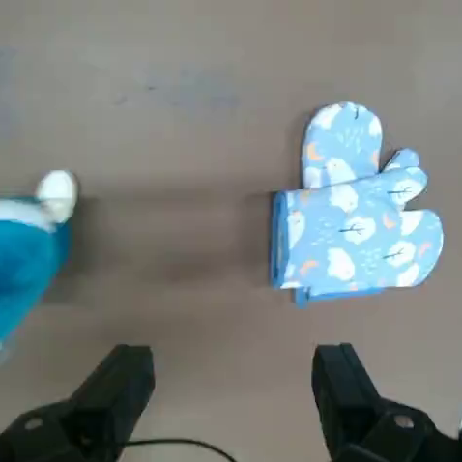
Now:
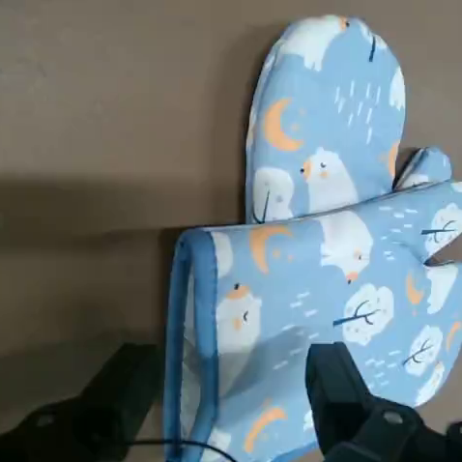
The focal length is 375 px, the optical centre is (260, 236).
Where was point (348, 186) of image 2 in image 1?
[349, 172]
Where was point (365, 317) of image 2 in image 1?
[357, 230]
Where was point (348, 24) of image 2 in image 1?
[343, 107]
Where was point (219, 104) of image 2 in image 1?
[291, 143]
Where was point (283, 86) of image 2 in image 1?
[314, 136]
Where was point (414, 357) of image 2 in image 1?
[393, 256]
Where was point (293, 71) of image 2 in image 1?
[317, 129]
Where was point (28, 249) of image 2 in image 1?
[227, 199]
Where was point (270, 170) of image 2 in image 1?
[310, 168]
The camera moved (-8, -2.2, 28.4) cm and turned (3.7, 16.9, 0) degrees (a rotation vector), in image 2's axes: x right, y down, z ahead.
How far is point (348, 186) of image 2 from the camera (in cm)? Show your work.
Same point in image 1: (349, 172)
Lens distortion: small
Without the rotation = (349, 172) rotated by (-3.7, -16.9, 0) degrees = (236, 198)
Disparity in x = 236 - 348 = -112 px
Pixels from centre = 236 - 260 = -24 px
Depth = (focal length * move right - pixels from centre * move ahead) / disparity = (375 * (-8) - (-24) * 28.4) / (-112) = (-3000 - (-681.6)) / (-112) = -2318.4 / (-112) = 20.7 cm
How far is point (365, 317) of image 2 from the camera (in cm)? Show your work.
Same point in image 1: (357, 230)
Lens distortion: small
Without the rotation = (357, 230) rotated by (-3.7, -16.9, 0) degrees = (244, 254)
Disparity in x = 244 - 365 = -121 px
Pixels from centre = 244 - 260 = -16 px
Depth = (focal length * move right - pixels from centre * move ahead) / disparity = (375 * (-8) - (-16) * 28.4) / (-121) = (-3000 - (-454.4)) / (-121) = -2545.6 / (-121) = 21.0 cm
